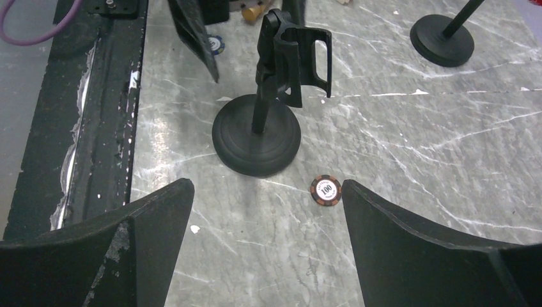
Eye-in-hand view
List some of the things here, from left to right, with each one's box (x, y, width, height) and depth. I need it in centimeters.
1. poker chip: [310, 175, 32, 32]; 34.6 cm
2. black microphone stand: [410, 0, 74, 67]; 46.4 cm

